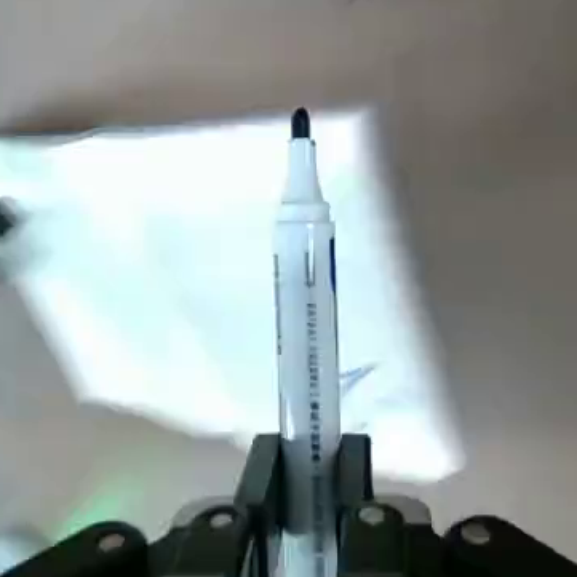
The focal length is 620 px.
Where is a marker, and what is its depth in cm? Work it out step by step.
Position in the image: (304, 235)
Endpoints: (278, 366), (337, 365)
Size in the image = √((337 - 278)² + (366 - 365)²) = 59 px
True size ≈ 1.3 cm
Depth = focal length · true size / size in the image = 620 · 1.3 / 59 = 13.7 cm
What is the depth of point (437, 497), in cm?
37.5
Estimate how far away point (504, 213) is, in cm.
23.8
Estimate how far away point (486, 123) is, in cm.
21.9
